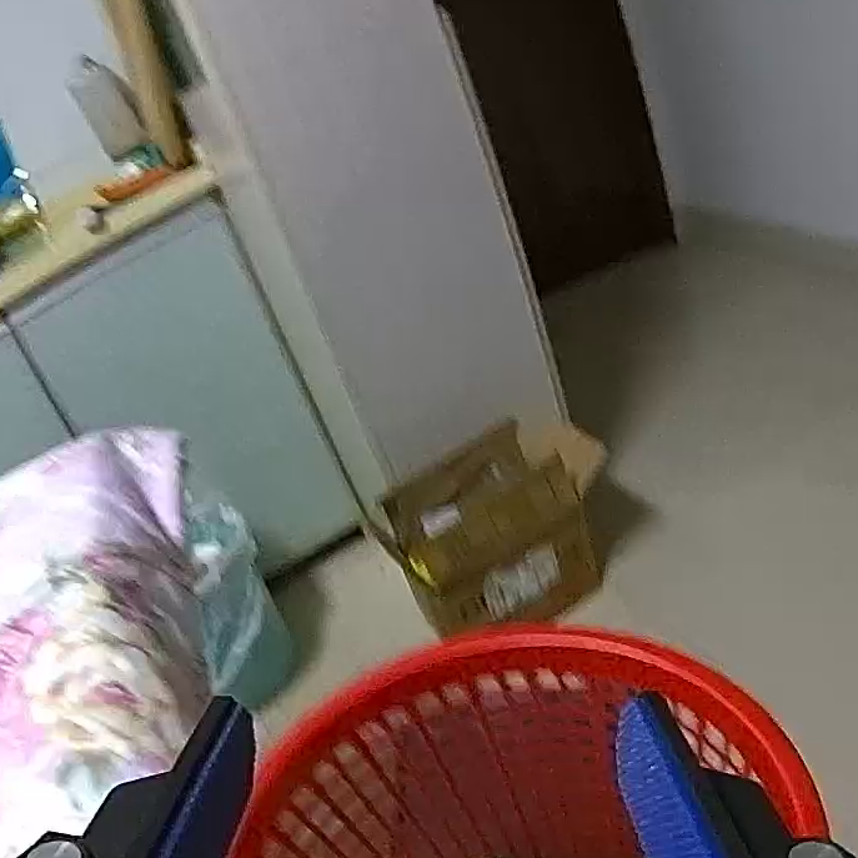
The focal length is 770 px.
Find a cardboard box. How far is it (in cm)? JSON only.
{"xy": [488, 535], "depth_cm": 106.9}
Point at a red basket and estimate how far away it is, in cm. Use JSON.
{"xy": [467, 749], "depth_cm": 31.1}
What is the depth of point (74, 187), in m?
1.420
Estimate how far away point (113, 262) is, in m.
1.055
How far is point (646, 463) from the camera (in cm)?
142.3
